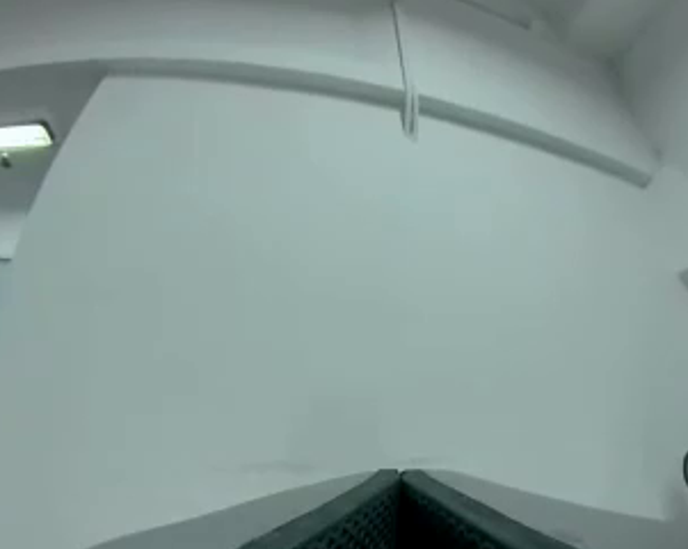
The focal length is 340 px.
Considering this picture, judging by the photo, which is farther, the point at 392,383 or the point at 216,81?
the point at 216,81

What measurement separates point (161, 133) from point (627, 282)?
1.584 meters

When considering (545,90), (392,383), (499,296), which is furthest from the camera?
(545,90)

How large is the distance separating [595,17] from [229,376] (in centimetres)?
248.7

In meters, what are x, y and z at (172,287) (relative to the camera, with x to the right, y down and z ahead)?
(-0.383, 0.024, 0.744)

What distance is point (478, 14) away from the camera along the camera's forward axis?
1.494m

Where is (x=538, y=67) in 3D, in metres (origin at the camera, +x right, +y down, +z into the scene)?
(0.905, -1.026, 1.385)

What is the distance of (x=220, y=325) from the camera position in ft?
2.383

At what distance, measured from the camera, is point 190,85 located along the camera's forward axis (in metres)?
1.005

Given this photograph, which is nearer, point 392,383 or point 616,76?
point 392,383

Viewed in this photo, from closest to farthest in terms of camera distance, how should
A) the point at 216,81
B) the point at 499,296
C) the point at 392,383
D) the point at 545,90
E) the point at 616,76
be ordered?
the point at 392,383 → the point at 499,296 → the point at 216,81 → the point at 545,90 → the point at 616,76

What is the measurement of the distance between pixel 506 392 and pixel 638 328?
636mm

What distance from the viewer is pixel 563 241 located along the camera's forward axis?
1001mm

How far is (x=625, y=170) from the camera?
123.0 centimetres

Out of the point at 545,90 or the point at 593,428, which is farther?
the point at 545,90

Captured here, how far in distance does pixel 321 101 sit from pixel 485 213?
2.048 ft

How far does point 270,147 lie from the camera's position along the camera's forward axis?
944 millimetres

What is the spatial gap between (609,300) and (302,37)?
4.618 feet

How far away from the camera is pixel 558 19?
5.161 feet

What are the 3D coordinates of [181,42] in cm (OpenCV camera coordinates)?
(-56.2, -78.4, 102.6)

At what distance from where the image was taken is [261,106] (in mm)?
1005

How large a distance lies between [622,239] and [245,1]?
5.796ft

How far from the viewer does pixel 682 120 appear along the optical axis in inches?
47.18
